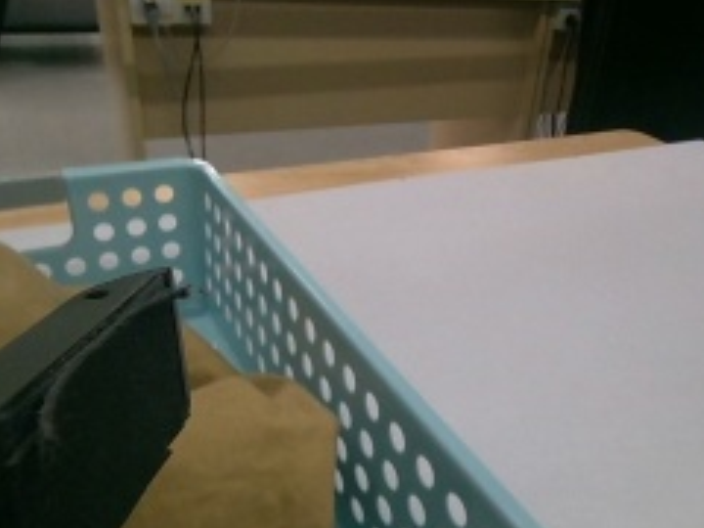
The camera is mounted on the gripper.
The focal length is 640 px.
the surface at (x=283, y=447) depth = 7.3 in
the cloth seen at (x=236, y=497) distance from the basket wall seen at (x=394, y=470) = 1.8 in
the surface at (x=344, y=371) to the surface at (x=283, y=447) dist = 1.5 in
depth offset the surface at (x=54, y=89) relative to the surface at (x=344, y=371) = 112.3 in
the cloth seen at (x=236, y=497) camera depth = 6.9 in
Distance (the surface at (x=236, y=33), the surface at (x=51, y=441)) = 63.5 in
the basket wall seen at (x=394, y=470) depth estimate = 7.6 in
